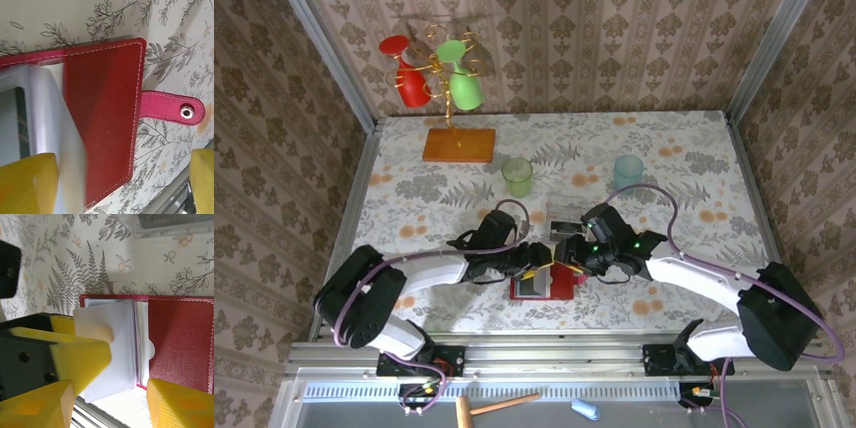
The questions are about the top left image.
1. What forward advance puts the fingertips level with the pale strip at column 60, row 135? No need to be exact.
0.02 m
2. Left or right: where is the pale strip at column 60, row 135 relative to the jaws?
left
